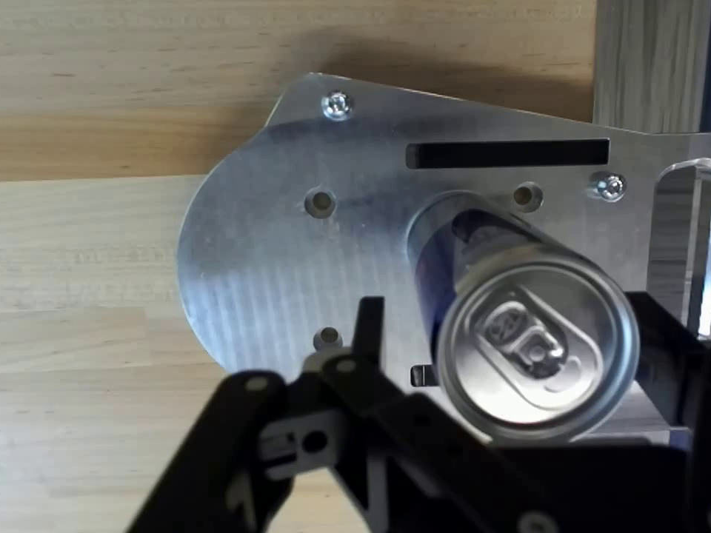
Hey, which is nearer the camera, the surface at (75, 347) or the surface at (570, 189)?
the surface at (570, 189)
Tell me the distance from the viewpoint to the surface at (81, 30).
approximately 26.5 centimetres
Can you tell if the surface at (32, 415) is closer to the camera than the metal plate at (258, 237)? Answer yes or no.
no
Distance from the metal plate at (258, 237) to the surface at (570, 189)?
approximately 15.2 centimetres
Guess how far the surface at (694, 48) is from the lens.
approximately 93.2 centimetres
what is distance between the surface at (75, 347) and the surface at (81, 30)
approximately 16.0 centimetres
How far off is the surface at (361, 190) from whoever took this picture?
approximately 25.7 centimetres
